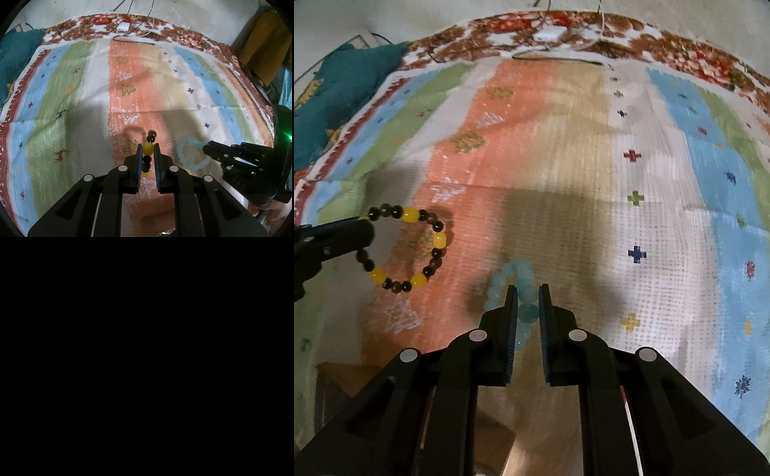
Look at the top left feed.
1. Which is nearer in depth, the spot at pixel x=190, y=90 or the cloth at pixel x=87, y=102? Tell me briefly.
The cloth at pixel x=87, y=102, I think.
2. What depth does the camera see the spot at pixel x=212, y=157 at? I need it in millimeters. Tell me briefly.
The depth is 150 millimeters.
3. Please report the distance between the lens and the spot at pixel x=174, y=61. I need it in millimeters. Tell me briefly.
About 398 millimeters.
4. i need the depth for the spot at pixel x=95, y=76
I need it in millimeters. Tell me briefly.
The depth is 257 millimeters.
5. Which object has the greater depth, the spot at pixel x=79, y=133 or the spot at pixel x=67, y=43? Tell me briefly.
That would be the spot at pixel x=67, y=43.
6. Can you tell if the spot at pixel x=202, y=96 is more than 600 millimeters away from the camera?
no
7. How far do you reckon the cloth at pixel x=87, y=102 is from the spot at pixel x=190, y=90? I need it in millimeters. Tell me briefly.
Roughly 280 millimeters.
